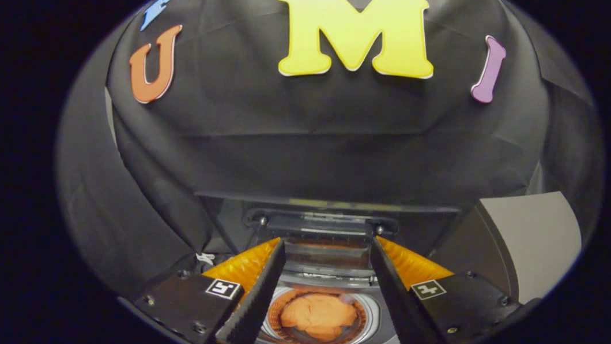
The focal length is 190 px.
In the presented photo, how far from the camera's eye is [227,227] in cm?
26.4

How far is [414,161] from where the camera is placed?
1.648 ft

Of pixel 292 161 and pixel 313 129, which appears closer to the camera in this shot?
pixel 313 129

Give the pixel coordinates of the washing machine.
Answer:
(381, 328)

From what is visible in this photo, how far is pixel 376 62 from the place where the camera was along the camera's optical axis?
322mm

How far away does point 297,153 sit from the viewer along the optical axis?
0.522 meters

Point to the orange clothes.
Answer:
(318,313)

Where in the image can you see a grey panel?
(534, 235)

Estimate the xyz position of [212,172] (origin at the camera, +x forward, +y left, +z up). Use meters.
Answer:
(0.611, 0.336, -0.005)

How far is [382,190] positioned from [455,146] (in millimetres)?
311

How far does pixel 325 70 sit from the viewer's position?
0.354 meters

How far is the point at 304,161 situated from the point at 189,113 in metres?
0.405

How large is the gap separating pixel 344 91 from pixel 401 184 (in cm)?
39.9

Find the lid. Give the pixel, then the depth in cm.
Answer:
(327, 227), 20.5 cm

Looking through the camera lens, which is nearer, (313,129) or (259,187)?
(313,129)

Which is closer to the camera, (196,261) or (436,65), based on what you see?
(436,65)

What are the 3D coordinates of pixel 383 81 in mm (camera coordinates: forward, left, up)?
(357, -174, 245)

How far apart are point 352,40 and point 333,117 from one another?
228 mm

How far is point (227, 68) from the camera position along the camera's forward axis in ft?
1.208

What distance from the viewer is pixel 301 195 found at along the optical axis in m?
0.636

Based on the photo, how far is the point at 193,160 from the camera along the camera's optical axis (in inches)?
22.89
